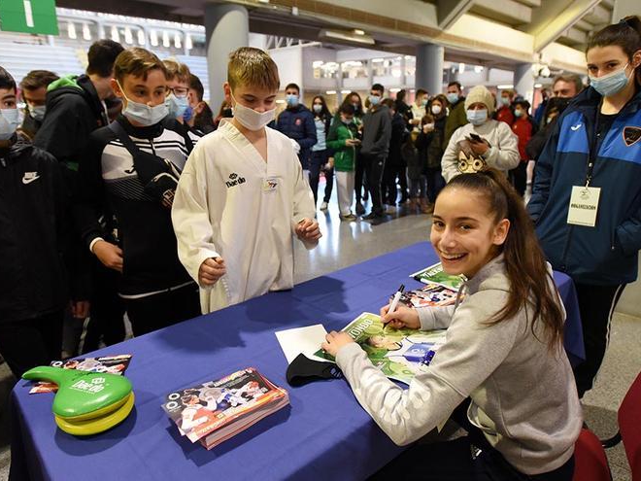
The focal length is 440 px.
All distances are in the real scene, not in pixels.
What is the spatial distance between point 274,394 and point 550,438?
647 millimetres

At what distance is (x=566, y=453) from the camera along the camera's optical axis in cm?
107

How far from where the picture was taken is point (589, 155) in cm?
185

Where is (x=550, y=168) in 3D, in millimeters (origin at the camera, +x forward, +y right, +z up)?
(2063, 1083, 339)

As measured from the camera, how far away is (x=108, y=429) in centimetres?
97

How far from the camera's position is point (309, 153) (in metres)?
5.89

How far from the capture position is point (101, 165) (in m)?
1.71

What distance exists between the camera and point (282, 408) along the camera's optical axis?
104 centimetres

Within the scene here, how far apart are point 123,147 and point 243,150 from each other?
0.51m

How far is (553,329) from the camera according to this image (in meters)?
1.02

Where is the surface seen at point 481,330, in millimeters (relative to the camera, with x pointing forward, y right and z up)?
(943, 346, -194)

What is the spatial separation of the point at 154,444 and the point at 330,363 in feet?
1.53

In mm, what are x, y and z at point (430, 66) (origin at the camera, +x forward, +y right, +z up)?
(9239, 2325, 3663)

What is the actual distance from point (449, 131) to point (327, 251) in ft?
7.39

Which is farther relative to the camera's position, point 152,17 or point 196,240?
point 152,17

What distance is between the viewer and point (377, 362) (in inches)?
48.2

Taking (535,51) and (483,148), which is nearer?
(483,148)

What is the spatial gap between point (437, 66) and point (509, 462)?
945cm

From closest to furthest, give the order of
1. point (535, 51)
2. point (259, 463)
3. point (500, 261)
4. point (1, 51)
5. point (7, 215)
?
point (259, 463) < point (500, 261) < point (7, 215) < point (1, 51) < point (535, 51)

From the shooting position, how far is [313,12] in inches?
262

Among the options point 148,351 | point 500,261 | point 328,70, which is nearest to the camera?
point 500,261

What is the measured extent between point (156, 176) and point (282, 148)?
0.49 metres

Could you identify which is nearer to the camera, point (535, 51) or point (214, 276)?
point (214, 276)
